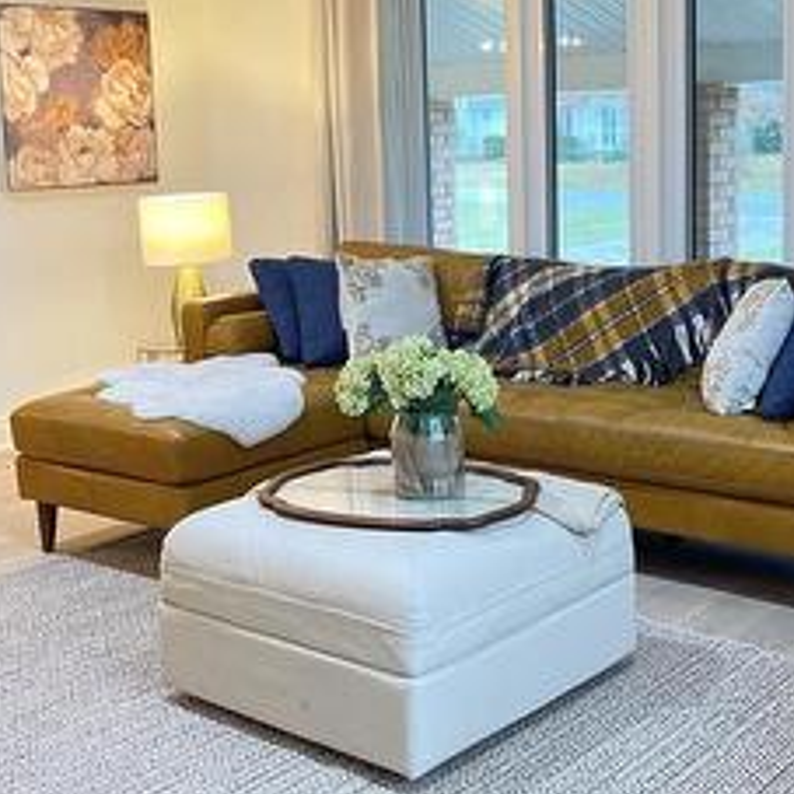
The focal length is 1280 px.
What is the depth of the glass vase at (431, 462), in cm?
293.2
